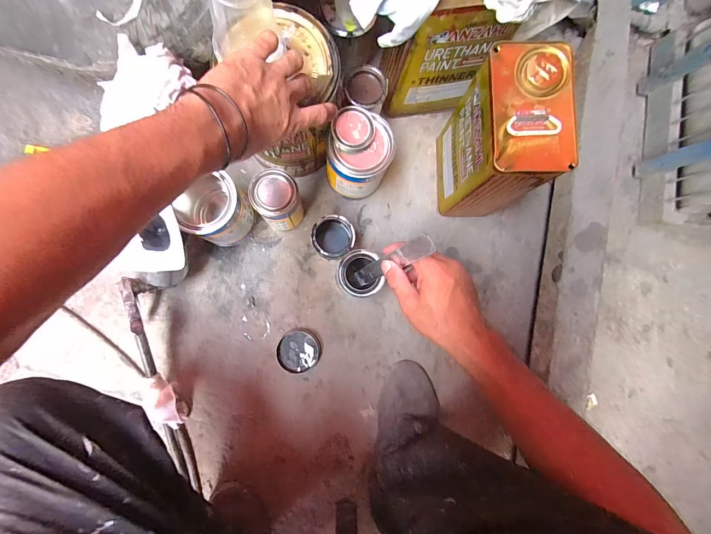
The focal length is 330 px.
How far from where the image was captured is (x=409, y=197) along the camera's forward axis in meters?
0.644

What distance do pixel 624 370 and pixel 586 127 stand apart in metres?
0.471

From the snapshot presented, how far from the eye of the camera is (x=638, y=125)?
2.219ft

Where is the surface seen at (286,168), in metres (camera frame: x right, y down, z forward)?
(-0.122, -0.171, 0.570)

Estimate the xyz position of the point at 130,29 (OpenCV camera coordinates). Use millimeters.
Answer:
(-315, -332, 453)

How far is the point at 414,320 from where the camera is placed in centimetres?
38.1

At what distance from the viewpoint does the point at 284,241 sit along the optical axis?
0.609m

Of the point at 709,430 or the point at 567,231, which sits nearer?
the point at 567,231

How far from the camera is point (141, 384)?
22.73 inches

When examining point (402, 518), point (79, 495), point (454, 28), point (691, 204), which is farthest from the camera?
point (691, 204)

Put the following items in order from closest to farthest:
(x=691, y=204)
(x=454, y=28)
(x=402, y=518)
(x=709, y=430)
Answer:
(x=402, y=518), (x=454, y=28), (x=691, y=204), (x=709, y=430)

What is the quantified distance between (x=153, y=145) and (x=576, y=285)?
619 millimetres

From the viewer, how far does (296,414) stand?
23.30 inches

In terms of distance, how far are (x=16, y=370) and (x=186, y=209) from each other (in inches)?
15.79

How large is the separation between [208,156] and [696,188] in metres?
0.799

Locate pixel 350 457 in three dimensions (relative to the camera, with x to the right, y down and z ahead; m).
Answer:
(-0.010, 0.346, 0.598)

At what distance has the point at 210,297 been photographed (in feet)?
1.950

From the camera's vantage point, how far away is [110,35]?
468 millimetres

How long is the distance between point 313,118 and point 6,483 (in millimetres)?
422

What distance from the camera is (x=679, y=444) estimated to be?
0.648m

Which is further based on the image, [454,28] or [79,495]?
[454,28]

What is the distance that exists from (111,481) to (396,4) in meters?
0.636

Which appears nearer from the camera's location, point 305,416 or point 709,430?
point 305,416
